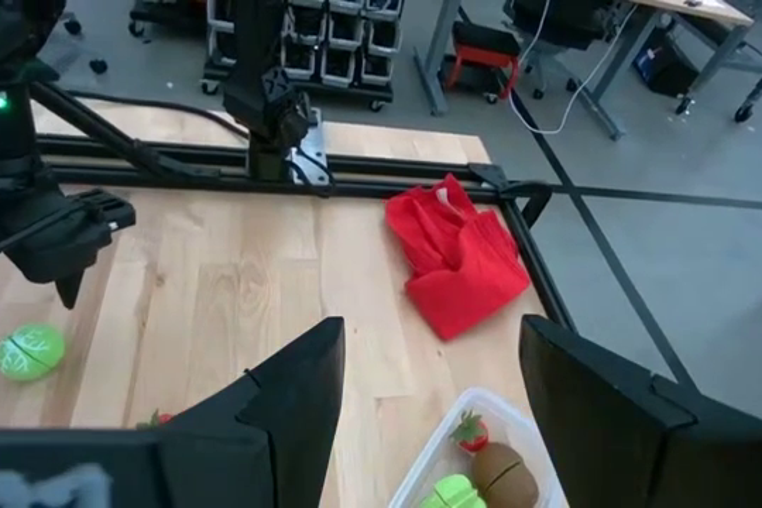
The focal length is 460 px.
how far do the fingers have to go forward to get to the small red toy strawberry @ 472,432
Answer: Approximately 272 mm.
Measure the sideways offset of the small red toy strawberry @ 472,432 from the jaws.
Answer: 74 mm to the right.
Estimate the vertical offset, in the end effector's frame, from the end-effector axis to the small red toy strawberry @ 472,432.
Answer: 271 mm down.
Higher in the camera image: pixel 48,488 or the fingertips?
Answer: The fingertips.
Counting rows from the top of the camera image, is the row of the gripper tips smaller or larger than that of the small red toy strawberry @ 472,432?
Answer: Smaller.
